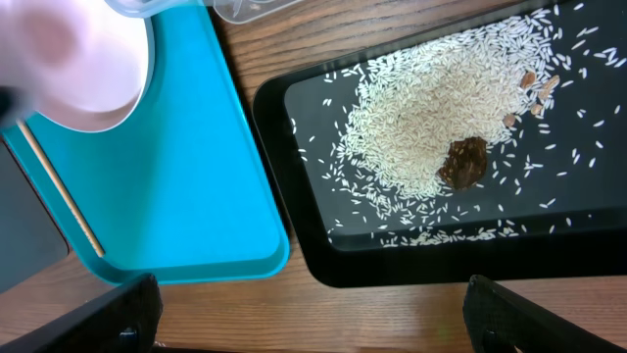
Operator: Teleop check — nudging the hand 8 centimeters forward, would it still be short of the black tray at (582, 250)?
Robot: Yes
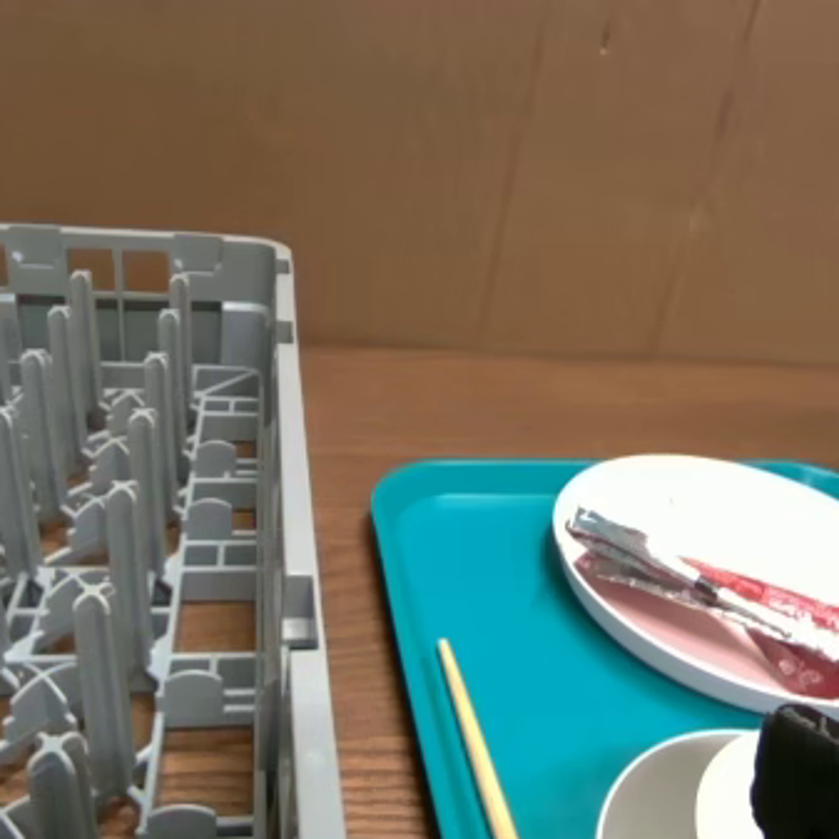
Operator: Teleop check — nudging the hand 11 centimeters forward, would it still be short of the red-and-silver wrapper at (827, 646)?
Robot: Yes
